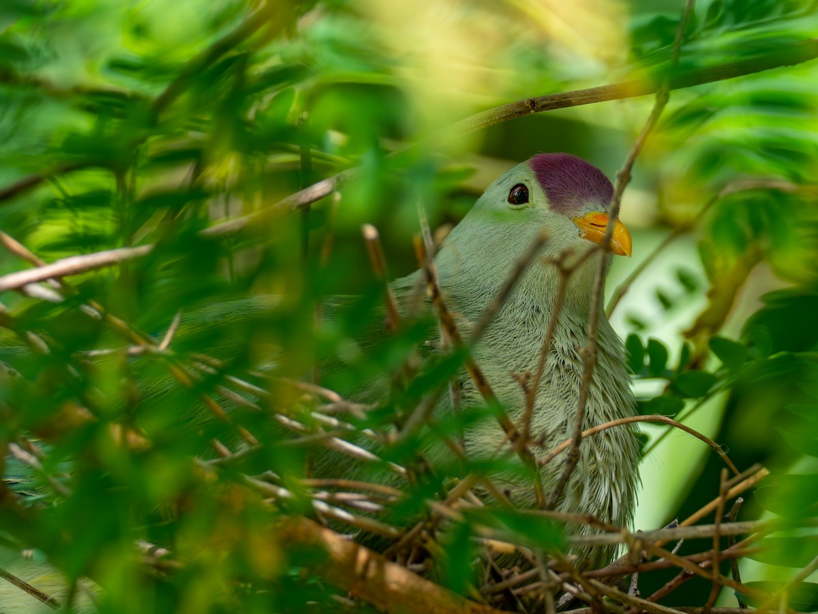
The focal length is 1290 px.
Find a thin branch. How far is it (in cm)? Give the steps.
Pixel: (679, 533)
Opposite edges: (567, 541), (793, 524)
Size in the image = √((793 - 567)² + (541 - 524)²) = 227 px
Physical size ≈ 5.7 cm
Distance from the camera = focal length · physical size / size in the image = 1290 · 5.7 / 227 = 32.4 cm
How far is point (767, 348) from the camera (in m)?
0.44
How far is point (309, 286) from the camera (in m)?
0.31
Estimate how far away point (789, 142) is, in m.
0.46
